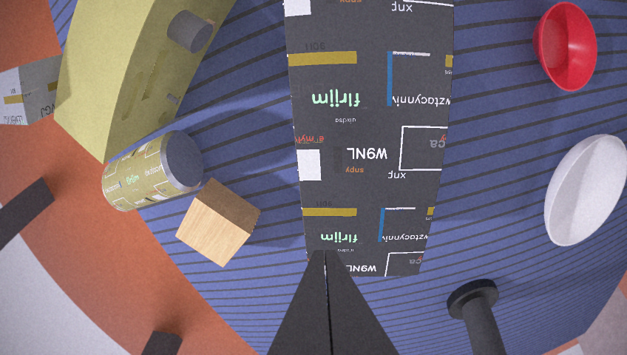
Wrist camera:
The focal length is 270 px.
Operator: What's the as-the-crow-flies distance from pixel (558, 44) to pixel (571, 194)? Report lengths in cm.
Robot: 20.7
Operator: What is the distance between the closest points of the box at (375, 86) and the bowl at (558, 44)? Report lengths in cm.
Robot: 10.9
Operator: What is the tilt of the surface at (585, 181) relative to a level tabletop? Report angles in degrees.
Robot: 2
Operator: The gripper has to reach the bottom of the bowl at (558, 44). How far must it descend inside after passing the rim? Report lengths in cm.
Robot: 3.3
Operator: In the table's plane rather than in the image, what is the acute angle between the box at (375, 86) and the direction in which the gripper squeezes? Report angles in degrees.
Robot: 87
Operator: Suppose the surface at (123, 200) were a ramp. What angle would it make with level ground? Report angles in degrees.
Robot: 17
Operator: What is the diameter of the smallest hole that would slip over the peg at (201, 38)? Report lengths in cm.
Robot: 2.4
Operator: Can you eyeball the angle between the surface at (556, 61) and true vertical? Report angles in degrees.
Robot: 89
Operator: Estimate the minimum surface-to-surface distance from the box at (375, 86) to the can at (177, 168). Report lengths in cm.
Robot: 11.7
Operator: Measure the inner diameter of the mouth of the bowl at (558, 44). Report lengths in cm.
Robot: 8.5
